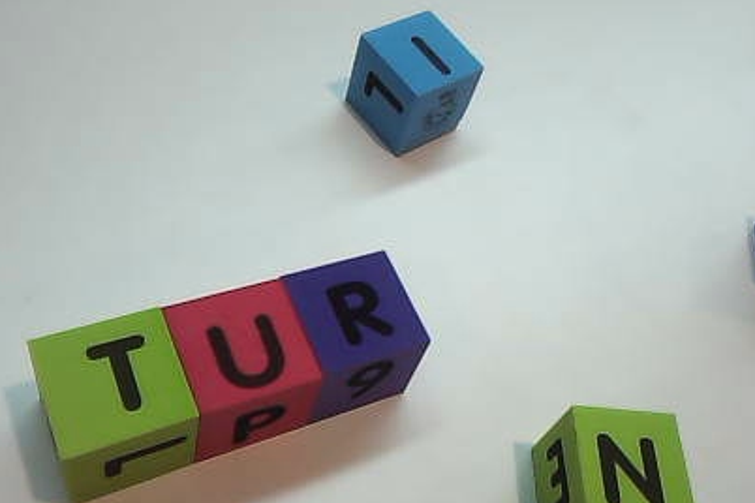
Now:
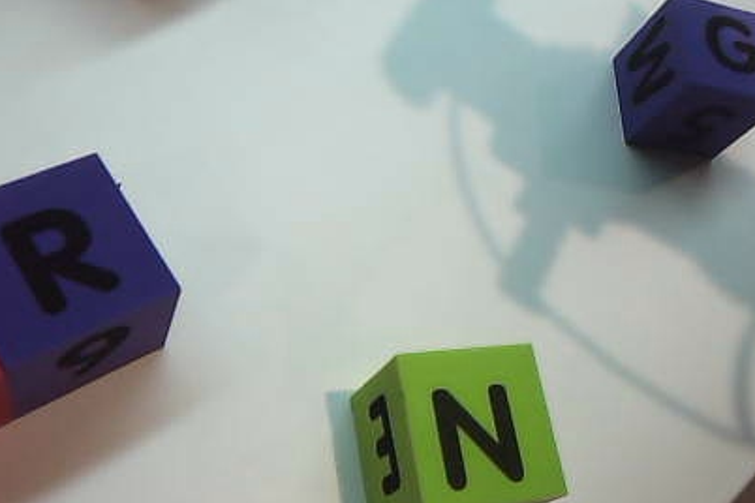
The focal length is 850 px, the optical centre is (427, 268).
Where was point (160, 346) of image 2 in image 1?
[401, 391]
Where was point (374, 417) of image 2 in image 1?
[551, 458]
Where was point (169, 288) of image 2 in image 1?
[423, 339]
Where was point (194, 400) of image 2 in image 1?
[421, 432]
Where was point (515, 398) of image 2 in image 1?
[660, 450]
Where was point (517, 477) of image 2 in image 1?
out of view
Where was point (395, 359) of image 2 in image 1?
[571, 410]
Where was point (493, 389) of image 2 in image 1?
[643, 441]
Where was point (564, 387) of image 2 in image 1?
[701, 469]
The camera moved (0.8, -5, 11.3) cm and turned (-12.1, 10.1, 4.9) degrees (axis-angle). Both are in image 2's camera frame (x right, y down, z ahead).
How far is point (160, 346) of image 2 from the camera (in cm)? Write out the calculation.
Match in image 1: (401, 391)
Lens distortion: small
With the camera's turn undone = (401, 391) rotated by (12.1, -10.1, -4.9) degrees = (252, 219)
Disparity in y = 219 - 346 = -127 px
Pixels from centre = 219 - 268 = -49 px
Depth = (focal length * move down - pixels from centre * move ahead) / disparity = (850 * (-5) - (-49) * 11.3) / (-127) = (-4250 - (-553.7)) / (-127) = -3696.3 / (-127) = 29.1 cm
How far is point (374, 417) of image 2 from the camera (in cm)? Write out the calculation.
Match in image 1: (551, 458)
Lens distortion: small
With the camera's turn undone = (551, 458) rotated by (12.1, -10.1, -4.9) degrees = (406, 270)
Disparity in y = 270 - 417 = -147 px
Pixels from centre = 270 - 268 = 2 px
Depth = (focal length * move down - pixels from centre * move ahead) / disparity = (850 * (-5) - 2 * 11.3) / (-147) = (-4250 - 22.6) / (-147) = -4272.6 / (-147) = 29.1 cm
